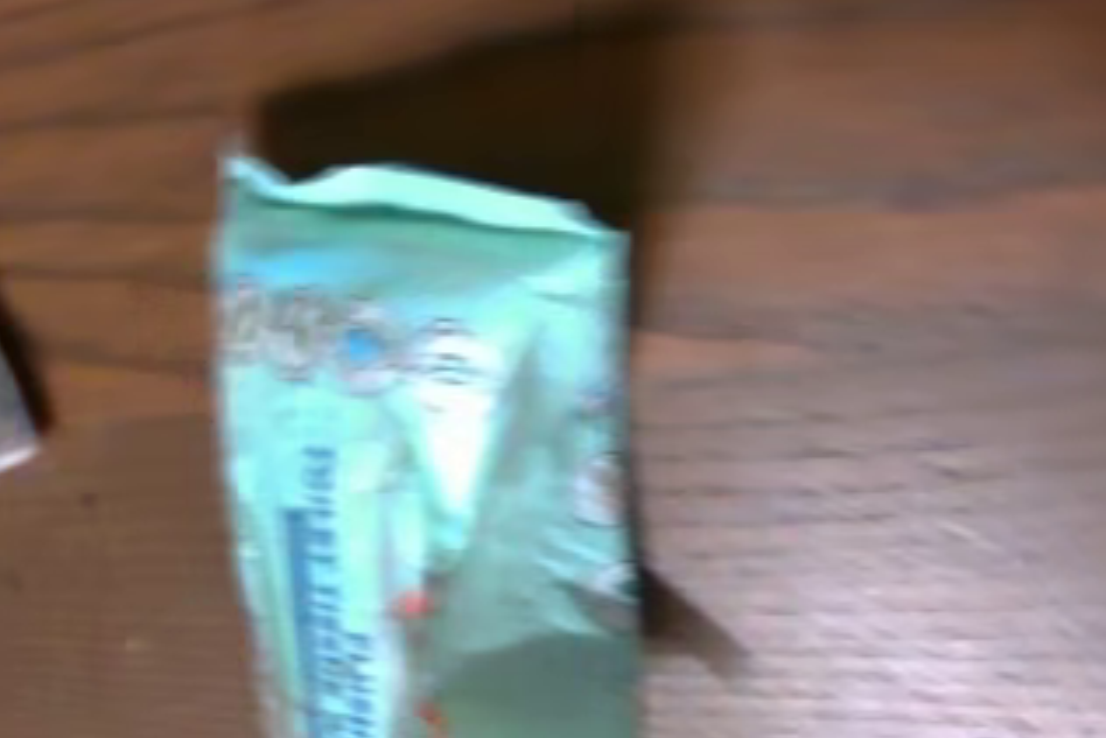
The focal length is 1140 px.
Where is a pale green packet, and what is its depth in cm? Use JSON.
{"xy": [421, 292], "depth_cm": 15.2}
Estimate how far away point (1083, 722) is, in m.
0.171
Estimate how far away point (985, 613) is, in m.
0.172
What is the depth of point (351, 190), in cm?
16.3
